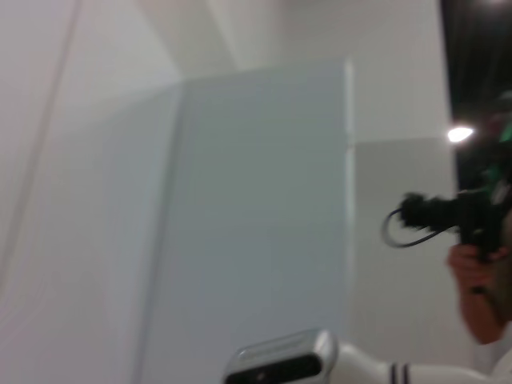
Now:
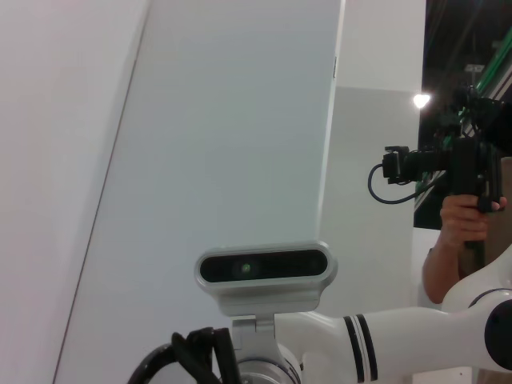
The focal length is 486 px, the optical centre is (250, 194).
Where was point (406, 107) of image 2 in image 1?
[435, 148]
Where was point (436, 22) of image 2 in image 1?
[459, 56]
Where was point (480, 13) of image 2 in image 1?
[502, 41]
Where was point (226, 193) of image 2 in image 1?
[261, 270]
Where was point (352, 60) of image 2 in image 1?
[375, 113]
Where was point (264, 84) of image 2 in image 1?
[283, 165]
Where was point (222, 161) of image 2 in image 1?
[254, 241]
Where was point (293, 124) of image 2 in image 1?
[314, 198]
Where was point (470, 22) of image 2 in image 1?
[494, 52]
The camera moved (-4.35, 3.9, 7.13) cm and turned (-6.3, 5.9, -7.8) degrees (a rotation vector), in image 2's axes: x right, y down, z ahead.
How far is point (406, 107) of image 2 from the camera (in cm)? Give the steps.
In image 1: (435, 148)
Lens distortion: small
With the camera's turn undone = (435, 148) rotated by (6.3, -5.9, 7.8) degrees = (390, 118)
Shift in x = 390 − 406 = -16 px
Pixels from centre = 390 − 250 = 140 px
Depth = (focal length × move right − pixels from centre × move ahead) ÷ shift = (486 × (-4.35) − 140 × 7.13) ÷ (-16) = (-2114.1 − 998.2) ÷ (-16) = -3112.3 ÷ (-16) = 194.5 cm
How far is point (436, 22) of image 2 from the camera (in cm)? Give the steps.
In image 1: (459, 56)
Lens distortion: small
With the camera's turn undone = (459, 56) rotated by (6.3, -5.9, 7.8) degrees = (428, 30)
Shift in x = 428 − 436 = -8 px, too small to triangulate
Depth ≈ 404.9 cm
